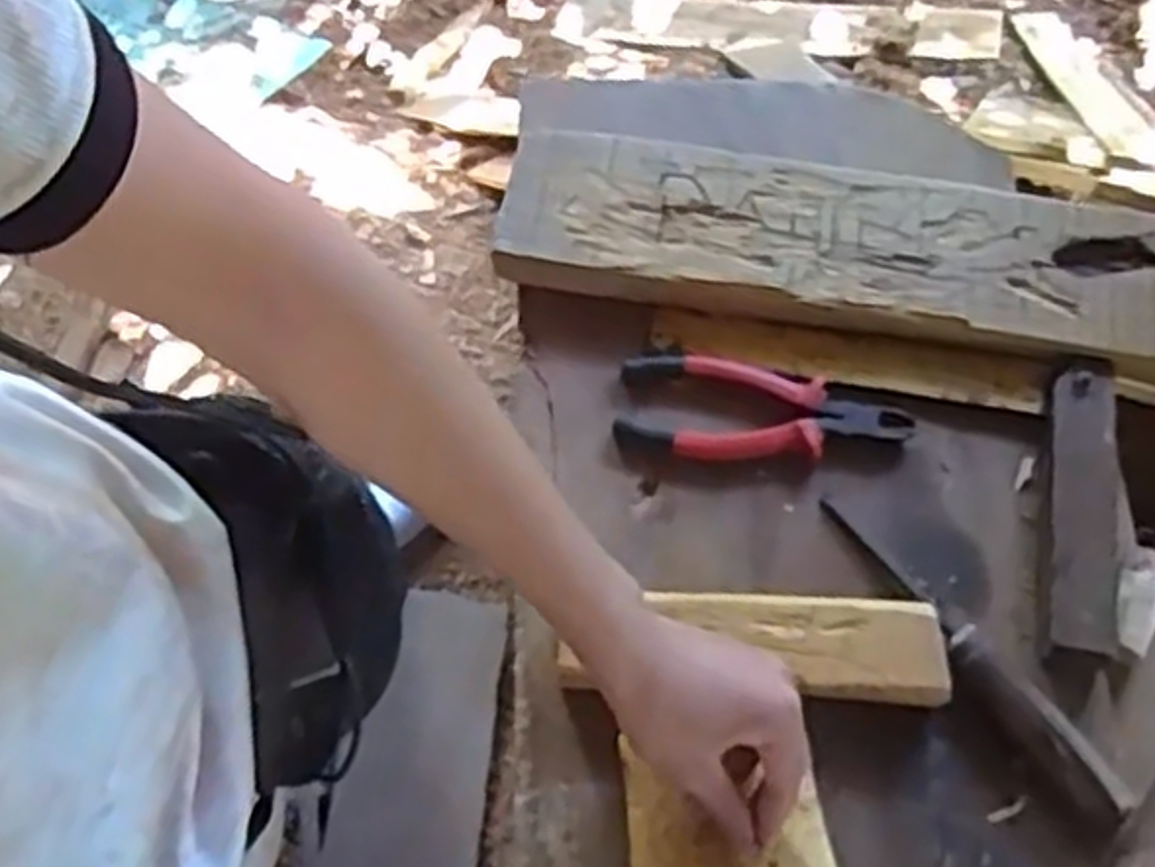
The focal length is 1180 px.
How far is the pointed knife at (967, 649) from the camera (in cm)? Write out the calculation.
Edge pixels: (828, 498), (1121, 828)
Actual span across the view: about 25.9 cm
Span in the image = sqrt((1121 - 828)^2 + (828 - 498)^2) = 441 px
Depth = focal length * actual span / span in the image = 1180 * 25.9 / 441 = 69.3 cm
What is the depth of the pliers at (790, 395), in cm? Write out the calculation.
Edge pixels: (621, 382), (914, 422)
Actual span across the view: about 19.2 cm
Span in the image = sqrt((914 - 621)^2 + (422 - 382)^2) = 296 px
Depth = focal length * actual span / span in the image = 1180 * 19.2 / 296 = 76.5 cm
